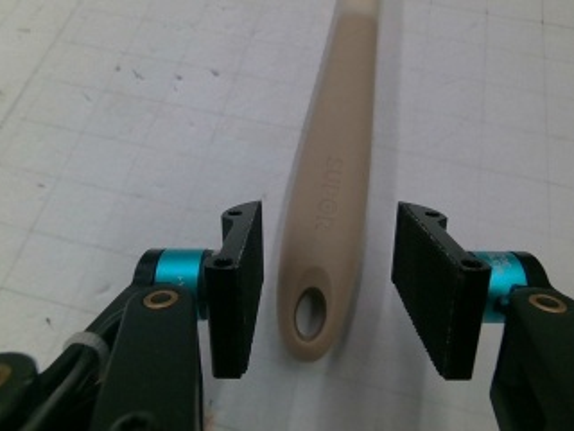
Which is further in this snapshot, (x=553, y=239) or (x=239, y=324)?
(x=553, y=239)

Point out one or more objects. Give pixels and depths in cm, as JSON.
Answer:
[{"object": "handle", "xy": [332, 171], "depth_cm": 11.5}]

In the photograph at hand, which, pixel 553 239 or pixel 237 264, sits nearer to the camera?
pixel 237 264

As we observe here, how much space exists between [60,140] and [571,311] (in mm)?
159

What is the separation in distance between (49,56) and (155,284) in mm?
136

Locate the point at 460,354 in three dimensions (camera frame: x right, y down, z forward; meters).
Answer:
(0.034, 0.027, 0.075)

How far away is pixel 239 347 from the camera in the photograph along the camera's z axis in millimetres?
76

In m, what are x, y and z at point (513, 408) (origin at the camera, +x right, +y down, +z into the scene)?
(0.040, 0.034, 0.067)

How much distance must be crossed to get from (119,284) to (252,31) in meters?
0.114

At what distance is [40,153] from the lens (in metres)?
0.142

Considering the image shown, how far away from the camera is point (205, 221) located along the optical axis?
0.131 metres

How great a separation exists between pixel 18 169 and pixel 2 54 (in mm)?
58

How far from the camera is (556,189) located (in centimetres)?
13.6

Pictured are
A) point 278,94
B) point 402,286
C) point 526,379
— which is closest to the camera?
point 526,379

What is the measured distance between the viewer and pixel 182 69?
15.7cm

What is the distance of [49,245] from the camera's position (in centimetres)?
12.8

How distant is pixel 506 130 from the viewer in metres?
0.145

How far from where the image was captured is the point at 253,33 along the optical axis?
164 millimetres
